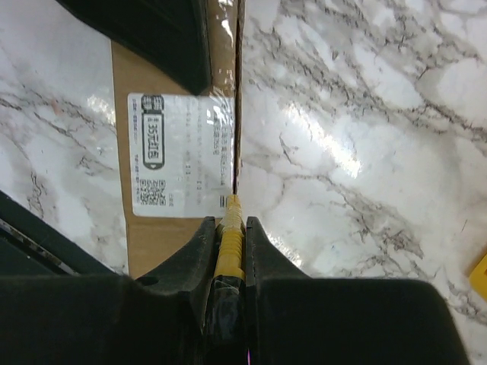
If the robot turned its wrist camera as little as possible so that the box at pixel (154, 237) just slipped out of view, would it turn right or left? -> right
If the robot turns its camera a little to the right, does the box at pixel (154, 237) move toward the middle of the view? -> no
